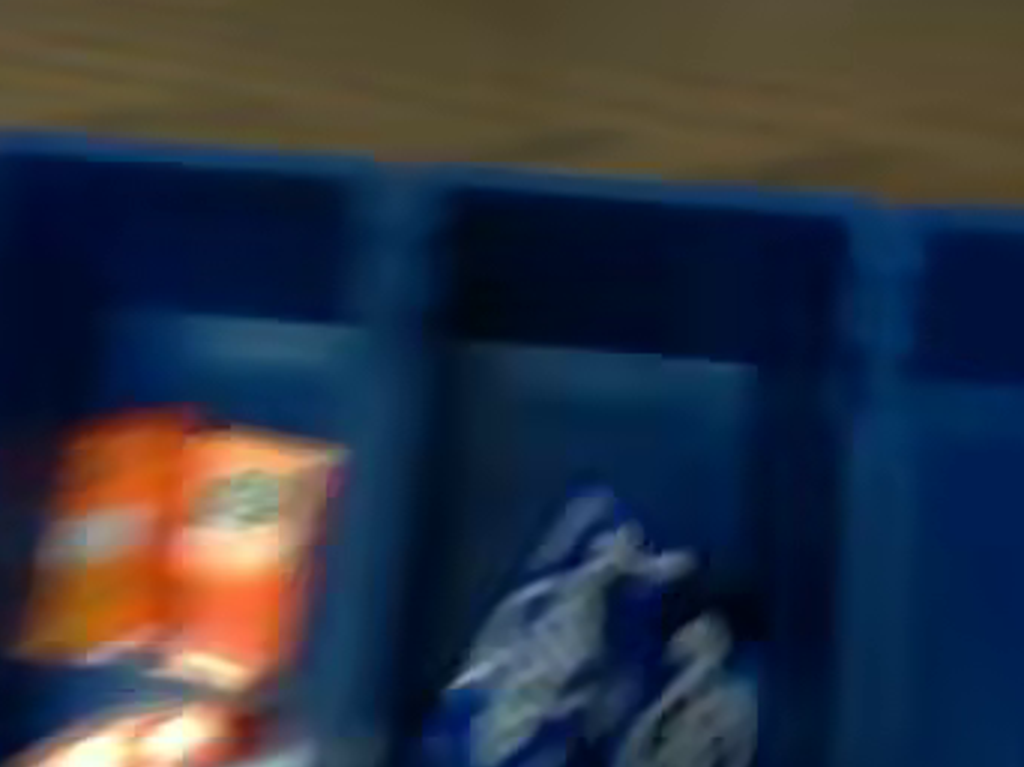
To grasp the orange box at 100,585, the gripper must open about 31 mm.
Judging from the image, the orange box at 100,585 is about 61 mm long.
